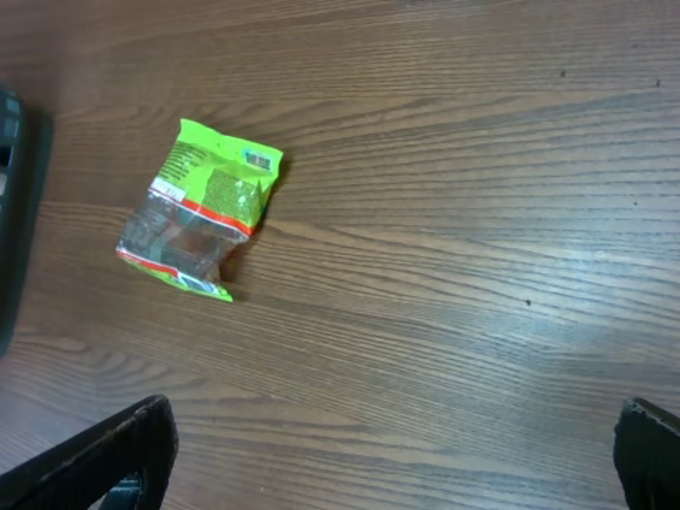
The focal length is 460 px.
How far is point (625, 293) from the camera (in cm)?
32.3
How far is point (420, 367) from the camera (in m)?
0.374
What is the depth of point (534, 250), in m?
0.351
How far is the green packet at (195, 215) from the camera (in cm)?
45.7
